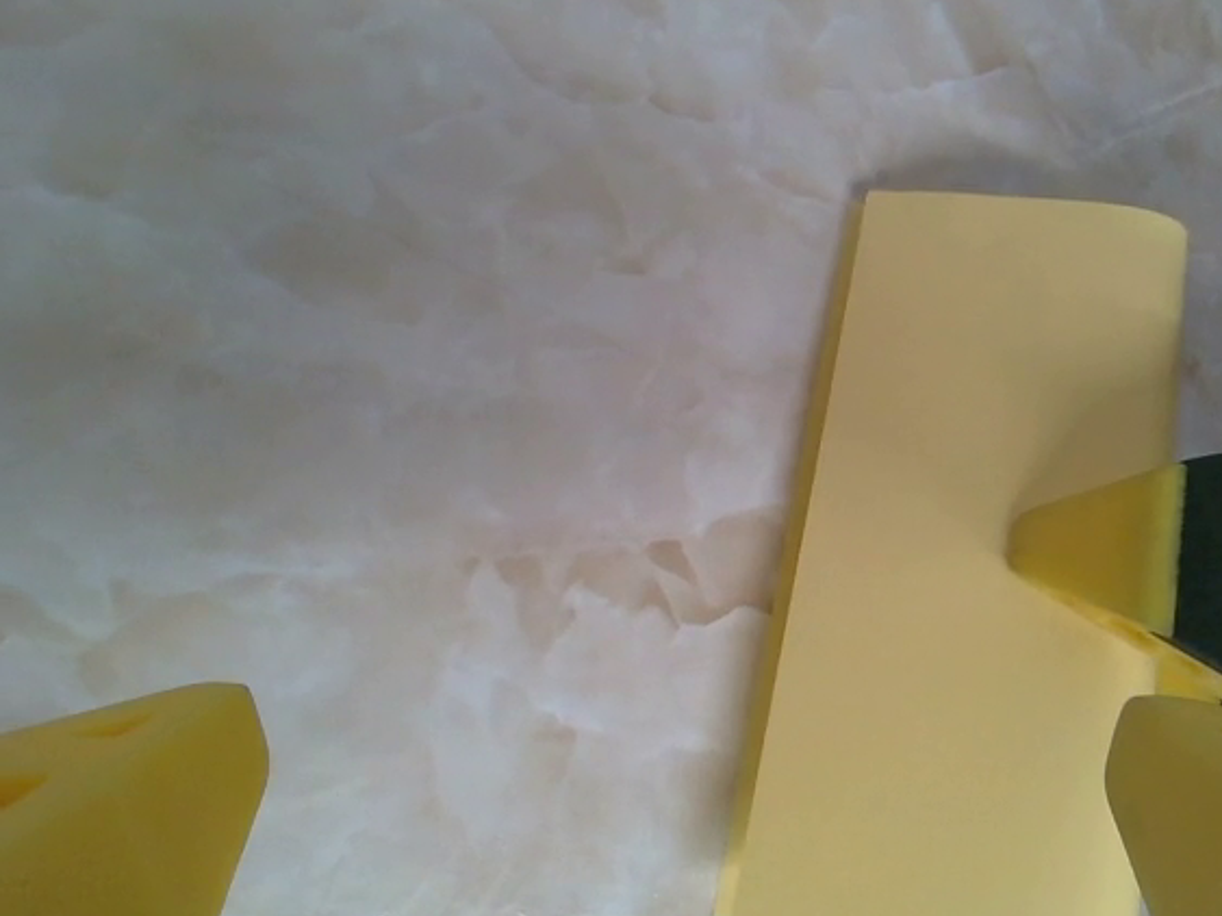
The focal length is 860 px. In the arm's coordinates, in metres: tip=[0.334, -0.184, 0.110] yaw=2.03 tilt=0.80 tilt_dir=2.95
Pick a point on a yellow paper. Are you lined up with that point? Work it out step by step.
Yellow paper: pixel (927, 795)
Where the gripper would land if it went straight down: (439, 647)
Offset right in the image ≈ 0.096 m
Offset up in the image ≈ -0.033 m
Image right, in the arm's axes = (cos(yaw), sin(yaw)) = (cos(2.03), sin(2.03)) = (-0.443, 0.896)
Image up, in the arm's axes = (-sin(yaw), cos(yaw)) = (-0.896, -0.443)
Move = offset right × image right + offset up × image up = 0.096 × (-0.443, 0.896) + (-0.033) × (-0.896, -0.443) = (-0.013, 0.101) m
Target = tip + move = (0.334, -0.184) + (-0.013, 0.101) = (0.321, -0.083) m
Distance to move = √((-0.013)² + 0.101²) = 0.102 m
Lined up (within 0.02 m)? 0.102 ≥ 0.02, so no
